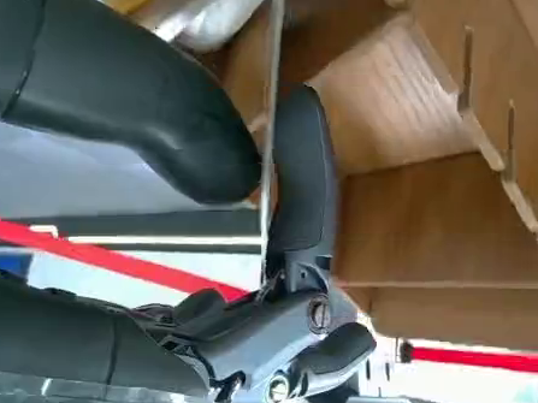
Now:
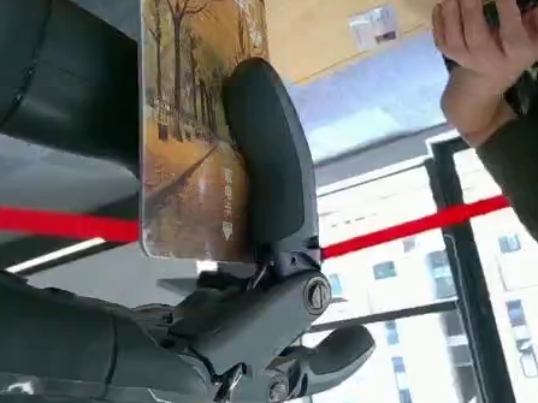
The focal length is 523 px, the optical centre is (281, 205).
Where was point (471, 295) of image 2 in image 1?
out of view
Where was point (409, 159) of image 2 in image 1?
hidden
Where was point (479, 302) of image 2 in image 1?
out of view
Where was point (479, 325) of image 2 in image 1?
out of view
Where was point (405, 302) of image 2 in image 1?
out of view
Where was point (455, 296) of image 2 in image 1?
out of view
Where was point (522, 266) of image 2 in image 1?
out of view
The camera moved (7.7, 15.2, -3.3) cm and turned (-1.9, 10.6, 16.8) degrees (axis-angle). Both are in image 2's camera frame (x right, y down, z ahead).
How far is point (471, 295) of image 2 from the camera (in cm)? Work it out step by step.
Match in image 1: out of view, so can't triangulate
Depth ≈ 313.4 cm
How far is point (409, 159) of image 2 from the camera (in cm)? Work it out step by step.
Match in image 1: hidden, so can't triangulate
Depth ≈ 351.1 cm
